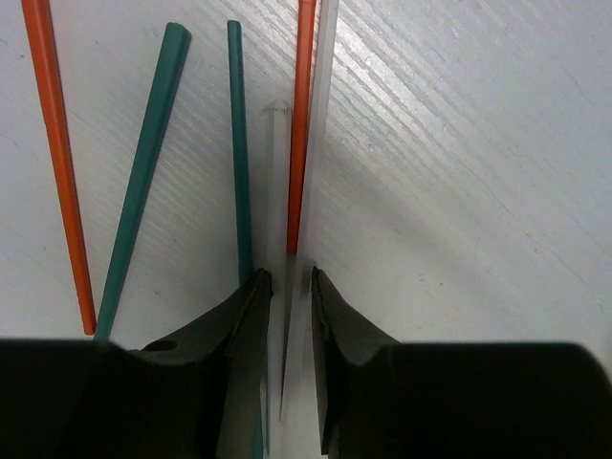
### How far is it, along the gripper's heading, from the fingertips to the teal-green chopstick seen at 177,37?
0.043 m.

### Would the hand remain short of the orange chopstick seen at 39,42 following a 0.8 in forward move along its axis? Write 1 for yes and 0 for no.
1

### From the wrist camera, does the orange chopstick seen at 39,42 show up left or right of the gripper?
Left.

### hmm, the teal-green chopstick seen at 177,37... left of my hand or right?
Left.

